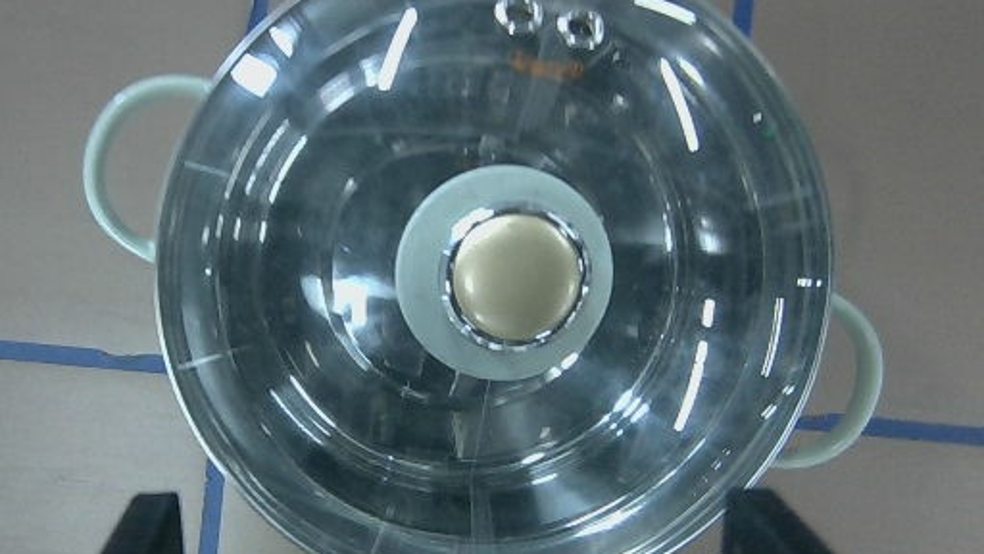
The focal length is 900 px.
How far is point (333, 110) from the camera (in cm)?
33.1
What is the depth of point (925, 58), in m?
0.448
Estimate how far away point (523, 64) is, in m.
0.326
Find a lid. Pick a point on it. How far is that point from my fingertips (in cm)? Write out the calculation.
Where the fingertips would meet: at (449, 517), depth ~ 15.9 cm
Lid: at (494, 224), depth ~ 26.0 cm
Forward = object depth - fingertip depth = 26.0 - 15.9 = 10.1 cm
Right of the fingertips ~ 2.0 cm
Down from the fingertips ~ -6.0 cm
Total distance = sqrt(forward**2 + right**2 + down**2) = sqrt(10.1**2 + 2.0**2 + (-6.0)**2) = 11.9 cm
